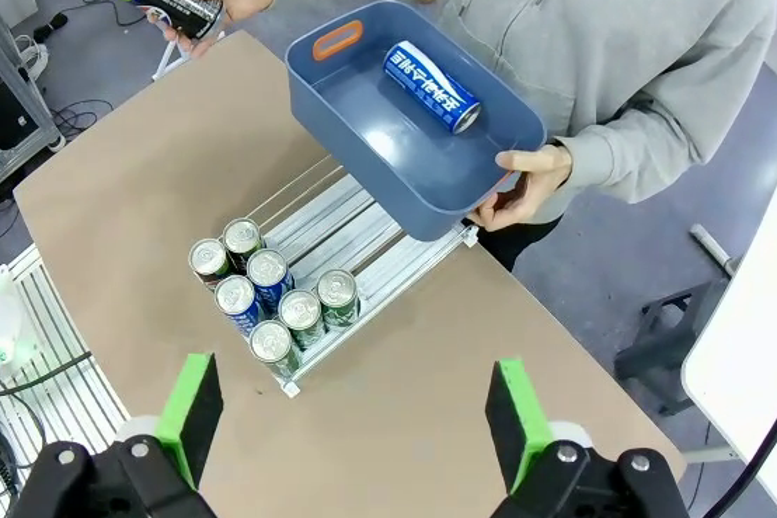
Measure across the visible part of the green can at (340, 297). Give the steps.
Real span ≈ 4.5 cm
Edge pixels: (321, 303), (356, 294)
Apparent span = √((356 - 321)² + (303 - 294)²) = 36 px
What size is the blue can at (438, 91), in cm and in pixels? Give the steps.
Real span ≈ 13.8 cm
Edge pixels: (392, 49), (472, 122)
Apparent span = √((472 - 392)² + (122 - 49)²) = 108 px
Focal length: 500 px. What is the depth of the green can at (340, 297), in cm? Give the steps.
Distance from the camera = focal length × real span / apparent span = 500 × 4.5 / 36 = 62.5 cm
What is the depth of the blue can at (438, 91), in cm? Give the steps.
Distance from the camera = focal length × real span / apparent span = 500 × 13.8 / 108 = 63.9 cm
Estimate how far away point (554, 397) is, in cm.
68.2
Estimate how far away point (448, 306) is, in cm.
75.0
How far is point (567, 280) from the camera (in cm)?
170.2
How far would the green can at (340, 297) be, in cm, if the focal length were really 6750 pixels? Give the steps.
Distance from the camera = focal length × real span / apparent span = 6750 × 4.5 / 36 = 843.8 cm
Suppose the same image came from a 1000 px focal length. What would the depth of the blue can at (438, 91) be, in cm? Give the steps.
Distance from the camera = focal length × real span / apparent span = 1000 × 13.8 / 108 = 127.8 cm
